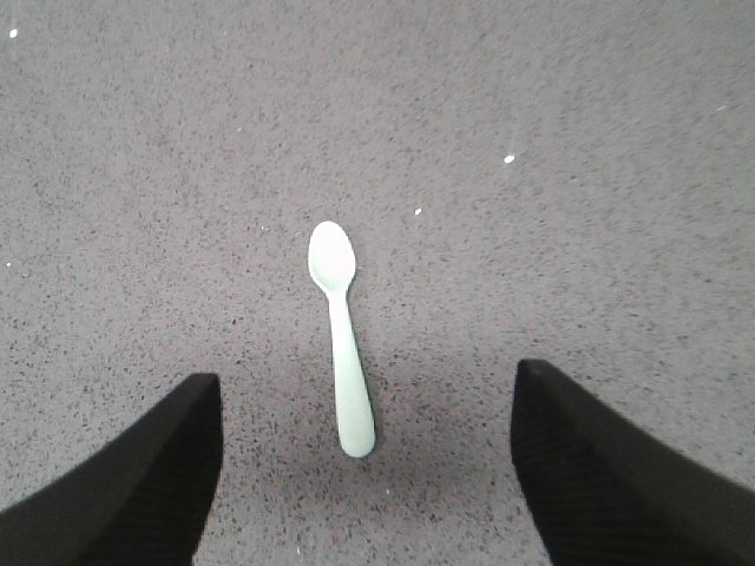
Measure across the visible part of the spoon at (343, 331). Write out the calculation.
Real size ≈ 16.1 cm
Edges: (325, 222), (364, 455)
Apparent size = √((364 − 325)² + (455 − 222)²) = 236 px
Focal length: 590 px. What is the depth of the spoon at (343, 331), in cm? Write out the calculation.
Depth = focal length × real size ÷ apparent size = 590 × 16.1 ÷ 236 = 40.2 cm
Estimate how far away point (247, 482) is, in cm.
35.9
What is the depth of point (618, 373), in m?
0.383
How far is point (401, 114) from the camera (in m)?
0.478
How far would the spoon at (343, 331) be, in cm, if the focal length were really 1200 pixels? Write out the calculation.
Depth = focal length × real size ÷ apparent size = 1200 × 16.1 ÷ 236 = 81.9 cm
